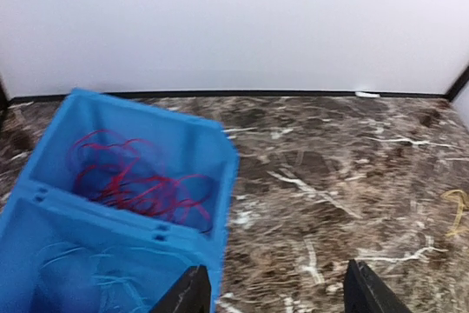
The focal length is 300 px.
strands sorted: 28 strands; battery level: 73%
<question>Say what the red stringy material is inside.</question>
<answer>A blue bin compartment</answer>
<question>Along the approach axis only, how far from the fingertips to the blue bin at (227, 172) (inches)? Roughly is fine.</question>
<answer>10 inches</answer>
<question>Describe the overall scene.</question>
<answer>A blue plastic container with two compartments sits on the left of a brown, marble-patterned surface, with red strands in one compartment and blue strands in the other. A plain white wall or panel runs along the back, and a yellowish strand lies near the right edge. Two dark gripper tips show at the bottom of the view.</answer>
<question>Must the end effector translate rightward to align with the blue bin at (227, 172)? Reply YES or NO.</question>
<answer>NO</answer>
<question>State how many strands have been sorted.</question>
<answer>28 strands</answer>
